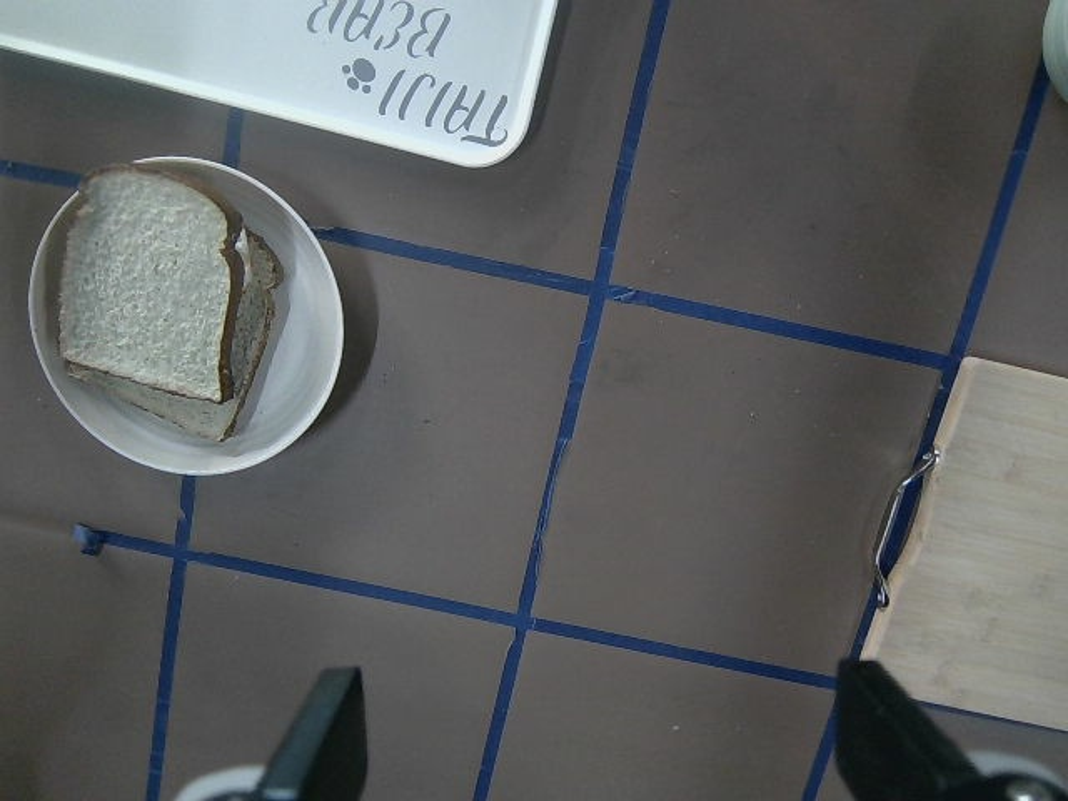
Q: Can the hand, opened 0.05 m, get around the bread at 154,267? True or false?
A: False
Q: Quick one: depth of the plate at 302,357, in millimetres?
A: 506 mm from the camera.
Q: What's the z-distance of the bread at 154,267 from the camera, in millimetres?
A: Close to 457 mm.
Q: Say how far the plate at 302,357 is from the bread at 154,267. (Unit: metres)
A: The distance is about 0.101 m.
